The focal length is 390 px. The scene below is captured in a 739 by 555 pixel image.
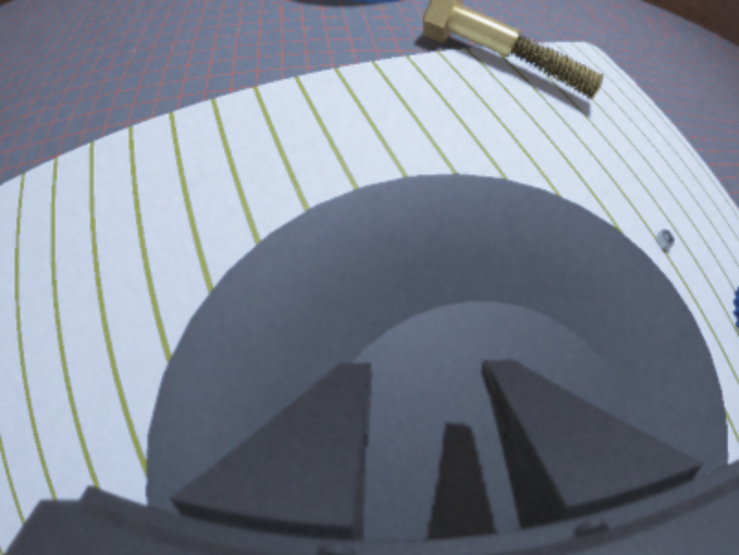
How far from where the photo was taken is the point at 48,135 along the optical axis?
14.9cm

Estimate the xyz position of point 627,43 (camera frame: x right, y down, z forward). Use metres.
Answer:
(0.249, -0.221, 0.263)

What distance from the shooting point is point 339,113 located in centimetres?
16.9

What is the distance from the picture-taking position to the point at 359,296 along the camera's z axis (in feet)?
0.411

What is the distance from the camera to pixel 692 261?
0.524 ft

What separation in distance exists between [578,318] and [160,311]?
0.154 meters

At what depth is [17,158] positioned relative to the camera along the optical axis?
0.141 metres

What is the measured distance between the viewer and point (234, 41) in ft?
0.618

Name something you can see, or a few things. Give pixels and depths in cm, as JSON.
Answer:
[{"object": "bolt", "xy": [504, 41], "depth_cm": 18.4}, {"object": "plate", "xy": [427, 339], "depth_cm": 12.7}, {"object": "nut", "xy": [664, 239], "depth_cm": 15.6}]

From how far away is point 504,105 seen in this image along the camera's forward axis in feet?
0.611

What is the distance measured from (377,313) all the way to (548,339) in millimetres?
64

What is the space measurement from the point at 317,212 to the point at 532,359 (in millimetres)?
90

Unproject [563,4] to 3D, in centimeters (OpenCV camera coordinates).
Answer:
(18.7, -26.2, 27.3)

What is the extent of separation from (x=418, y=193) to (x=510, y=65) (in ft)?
0.472

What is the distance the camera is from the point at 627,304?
0.131 m
